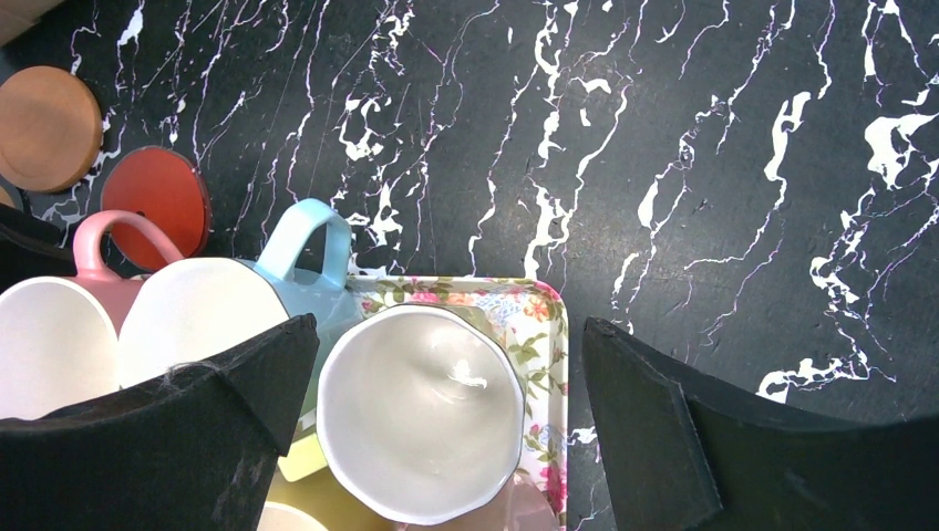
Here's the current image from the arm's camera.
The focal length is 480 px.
In image terms, is the red coaster seen at (154, 187) left of the end effector? Format: JSON
=> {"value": true}
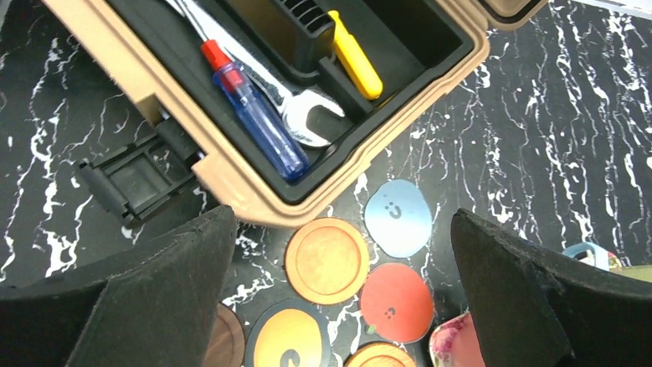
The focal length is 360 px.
In image terms, is the yellow-orange coaster seen at (326, 251) left of the end effector? Format: JSON
=> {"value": true}
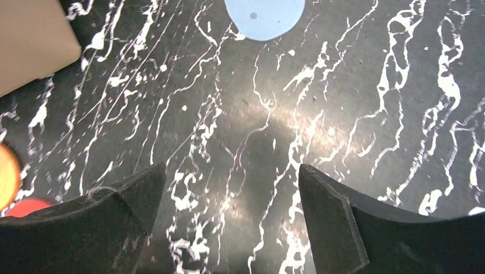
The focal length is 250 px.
In image terms, is the yellow-orange coaster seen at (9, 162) left of the end effector? Format: JSON
=> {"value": true}
